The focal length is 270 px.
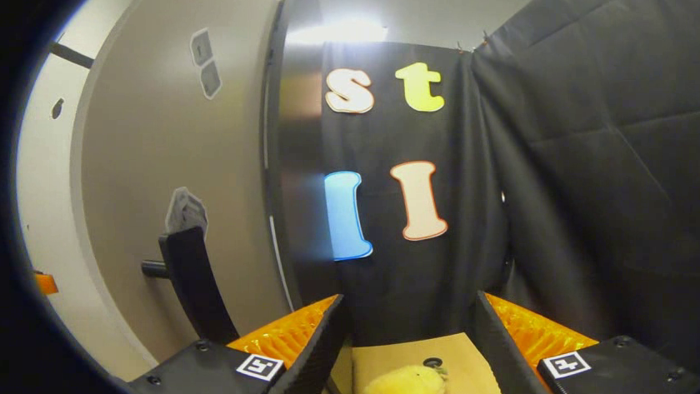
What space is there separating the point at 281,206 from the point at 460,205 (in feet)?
2.699

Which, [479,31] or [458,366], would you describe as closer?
[458,366]

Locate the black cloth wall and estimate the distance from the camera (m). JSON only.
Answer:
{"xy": [625, 171], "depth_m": 0.354}

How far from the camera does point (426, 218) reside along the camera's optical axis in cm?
93.3

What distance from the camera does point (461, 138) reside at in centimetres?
100.6

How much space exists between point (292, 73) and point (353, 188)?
1.686 ft

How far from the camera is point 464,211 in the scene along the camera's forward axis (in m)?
0.947

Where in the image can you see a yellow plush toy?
[406,390]

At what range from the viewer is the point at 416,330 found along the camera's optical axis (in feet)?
2.952

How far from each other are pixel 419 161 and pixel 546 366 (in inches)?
37.76

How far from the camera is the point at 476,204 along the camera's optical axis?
3.112ft

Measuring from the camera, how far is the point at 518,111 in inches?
29.80

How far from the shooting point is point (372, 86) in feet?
3.187

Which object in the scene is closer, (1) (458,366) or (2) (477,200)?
(1) (458,366)

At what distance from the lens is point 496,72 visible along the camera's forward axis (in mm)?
865

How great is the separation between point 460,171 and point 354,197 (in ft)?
1.545

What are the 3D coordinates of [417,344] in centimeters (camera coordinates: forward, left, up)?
(76.6, -20.0, -58.4)

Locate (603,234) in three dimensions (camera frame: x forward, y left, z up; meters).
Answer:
(0.434, -0.627, -0.123)

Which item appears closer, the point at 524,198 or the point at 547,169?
the point at 547,169
